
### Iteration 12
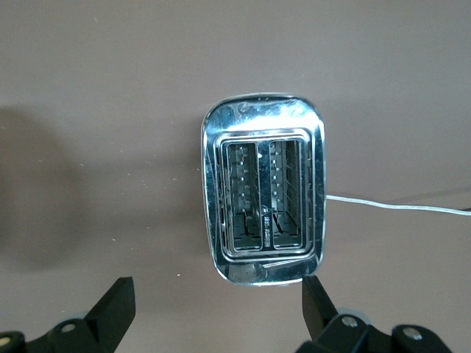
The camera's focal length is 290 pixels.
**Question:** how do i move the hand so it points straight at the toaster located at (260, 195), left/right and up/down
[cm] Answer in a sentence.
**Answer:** Correction is 4.2 cm right and 1.6 cm up.


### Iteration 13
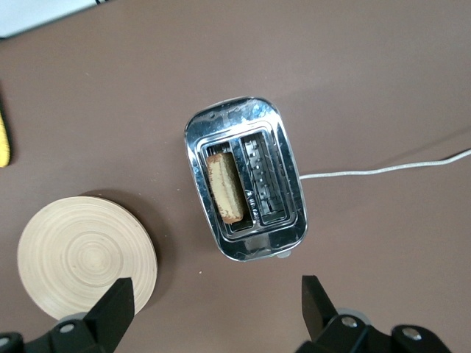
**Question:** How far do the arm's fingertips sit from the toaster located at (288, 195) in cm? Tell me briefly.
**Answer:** Estimated at 29.1 cm.

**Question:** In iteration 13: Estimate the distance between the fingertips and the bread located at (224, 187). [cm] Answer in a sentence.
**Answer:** I estimate 23.6 cm.

